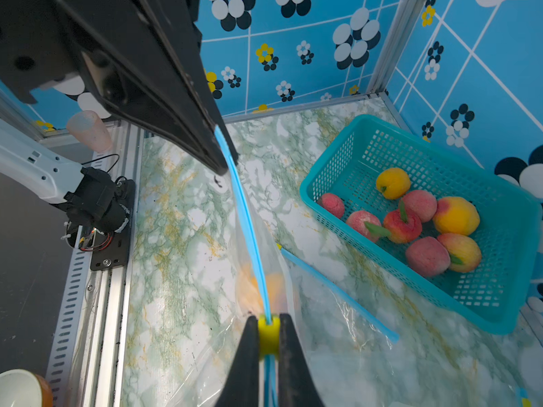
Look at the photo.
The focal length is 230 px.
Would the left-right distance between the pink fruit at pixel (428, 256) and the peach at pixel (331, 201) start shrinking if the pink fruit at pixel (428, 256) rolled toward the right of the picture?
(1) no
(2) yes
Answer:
1
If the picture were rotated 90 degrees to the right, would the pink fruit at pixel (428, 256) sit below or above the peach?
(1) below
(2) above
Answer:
1
